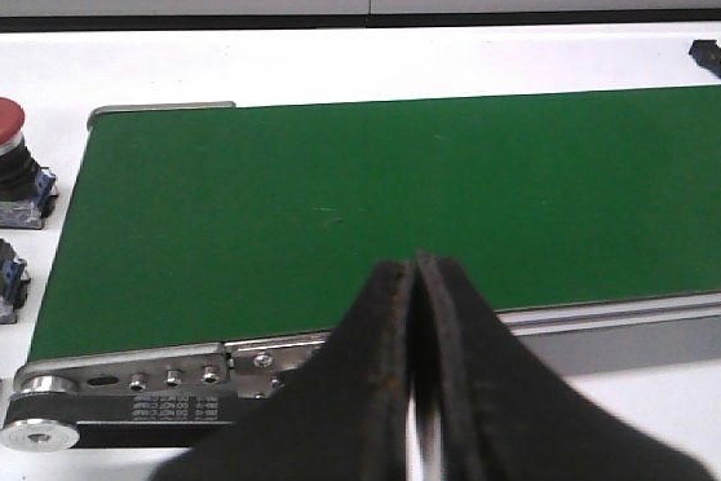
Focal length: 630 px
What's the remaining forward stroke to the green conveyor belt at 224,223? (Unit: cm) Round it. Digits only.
19
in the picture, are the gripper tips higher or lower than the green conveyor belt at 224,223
lower
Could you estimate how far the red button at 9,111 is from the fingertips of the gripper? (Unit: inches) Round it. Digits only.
13
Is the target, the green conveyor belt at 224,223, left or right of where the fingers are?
left
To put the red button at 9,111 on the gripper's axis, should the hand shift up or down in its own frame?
down
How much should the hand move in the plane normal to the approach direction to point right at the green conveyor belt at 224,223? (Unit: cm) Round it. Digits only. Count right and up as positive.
(-9, -7)
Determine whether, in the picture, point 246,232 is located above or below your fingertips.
above
